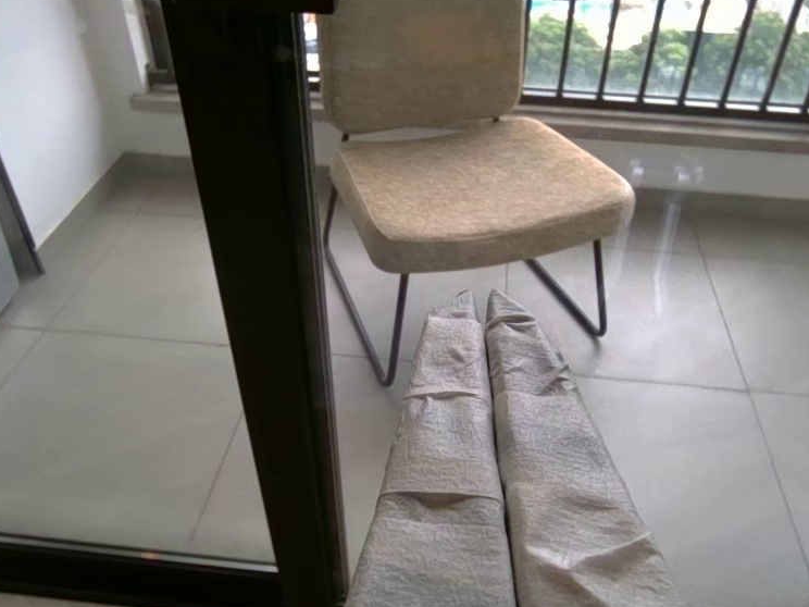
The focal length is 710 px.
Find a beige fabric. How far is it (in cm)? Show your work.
Location: (489, 195)
Endpoints: (352, 213), (616, 173)
Span in pixels = sqrt((616 - 352)**2 + (213 - 173)**2) = 267 px
Actual span ~ 62.9 cm
Depth = focal length * actual span / span in pixels = 710 * 62.9 / 267 = 167.3 cm
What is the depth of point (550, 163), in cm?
171.2
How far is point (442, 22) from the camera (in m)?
1.716
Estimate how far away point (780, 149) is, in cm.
213.6
